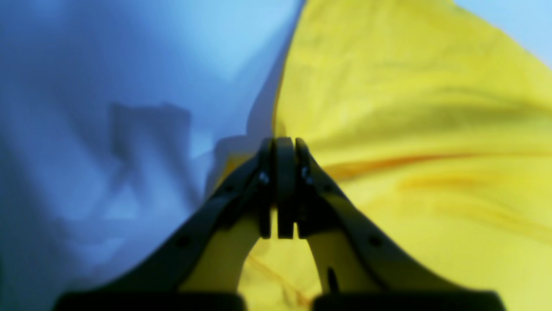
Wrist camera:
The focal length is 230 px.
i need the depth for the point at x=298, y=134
Around 15.1 centimeters.
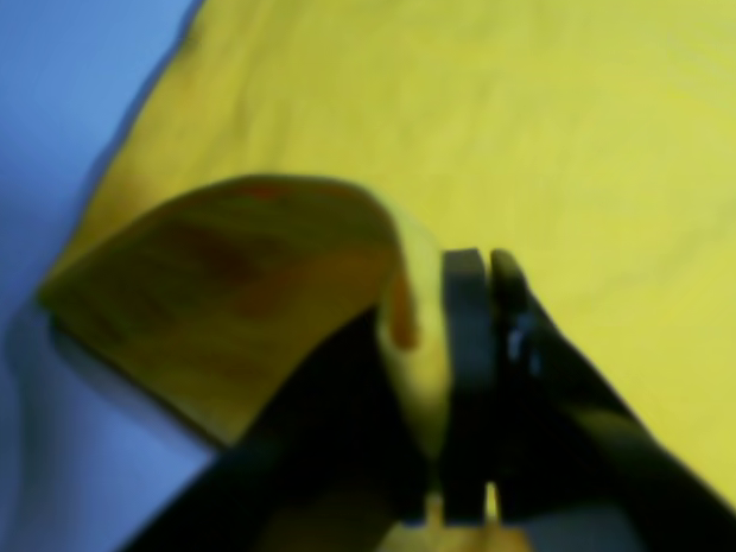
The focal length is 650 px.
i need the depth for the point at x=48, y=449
Around 18.1 centimeters.
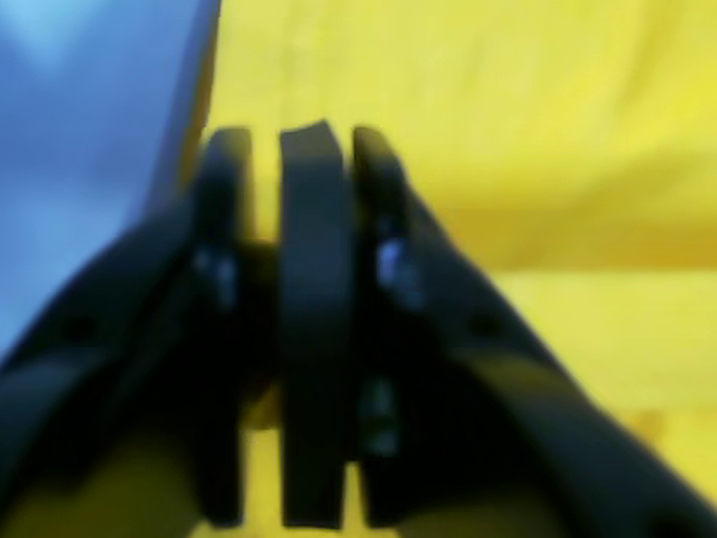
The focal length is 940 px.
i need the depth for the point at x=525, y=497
Around 7.2 centimeters.
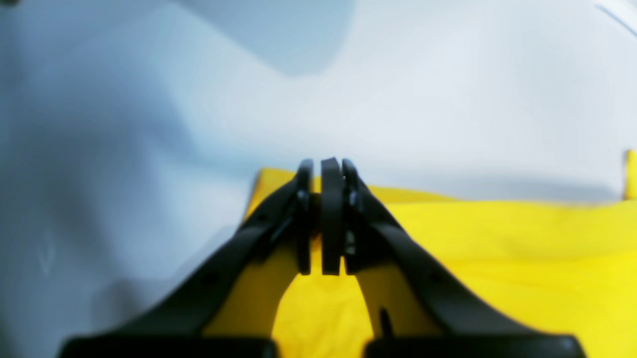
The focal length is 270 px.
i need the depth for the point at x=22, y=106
Around 23.8 centimeters.
